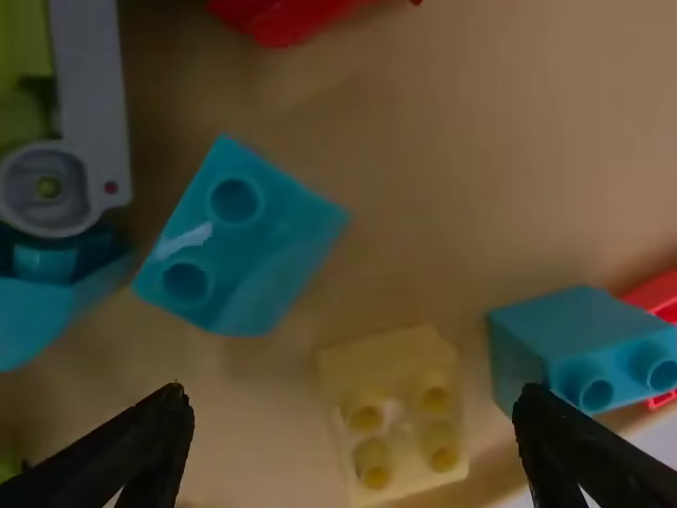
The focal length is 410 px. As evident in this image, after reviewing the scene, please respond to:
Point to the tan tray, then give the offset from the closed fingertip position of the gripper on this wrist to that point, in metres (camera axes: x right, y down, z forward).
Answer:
(455, 159), offset (0.027, -0.059, 0.010)

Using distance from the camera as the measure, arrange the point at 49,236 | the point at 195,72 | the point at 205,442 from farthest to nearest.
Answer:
the point at 205,442, the point at 195,72, the point at 49,236

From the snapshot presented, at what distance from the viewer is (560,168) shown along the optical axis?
0.358 feet

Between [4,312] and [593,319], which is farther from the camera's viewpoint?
[593,319]

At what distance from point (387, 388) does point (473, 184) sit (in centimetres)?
5.6

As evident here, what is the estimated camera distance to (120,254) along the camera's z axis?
89 mm

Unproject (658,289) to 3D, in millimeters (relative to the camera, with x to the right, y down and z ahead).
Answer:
(90, 9, 119)

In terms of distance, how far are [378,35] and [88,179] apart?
0.07 m

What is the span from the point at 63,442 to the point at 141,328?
39 mm

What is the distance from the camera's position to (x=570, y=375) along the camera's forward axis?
0.10 metres

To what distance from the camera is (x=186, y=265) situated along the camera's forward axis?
72 mm

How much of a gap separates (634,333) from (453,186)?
0.183 ft

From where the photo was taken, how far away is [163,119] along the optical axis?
93 mm

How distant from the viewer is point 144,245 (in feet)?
0.33

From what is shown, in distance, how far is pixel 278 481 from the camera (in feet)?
0.40

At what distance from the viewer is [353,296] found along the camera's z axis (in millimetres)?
110

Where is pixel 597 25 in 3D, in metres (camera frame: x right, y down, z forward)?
(0.062, -0.057, 0.101)

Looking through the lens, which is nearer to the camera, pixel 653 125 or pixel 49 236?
pixel 49 236
